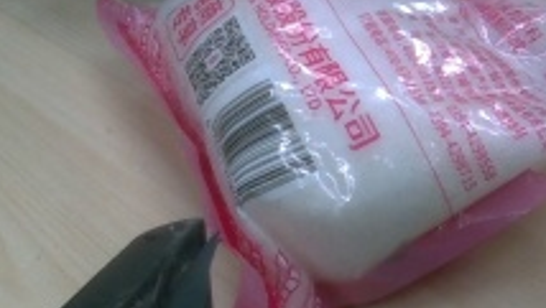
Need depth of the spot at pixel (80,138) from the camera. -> 8.3 inches
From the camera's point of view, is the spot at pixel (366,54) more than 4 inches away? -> Yep
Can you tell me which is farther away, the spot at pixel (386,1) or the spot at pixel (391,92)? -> The spot at pixel (386,1)
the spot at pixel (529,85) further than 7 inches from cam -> Nope
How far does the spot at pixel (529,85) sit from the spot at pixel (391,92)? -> 1.5 inches
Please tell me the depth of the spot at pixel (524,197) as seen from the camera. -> 5.1 inches
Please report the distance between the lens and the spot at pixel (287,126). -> 5.3 inches
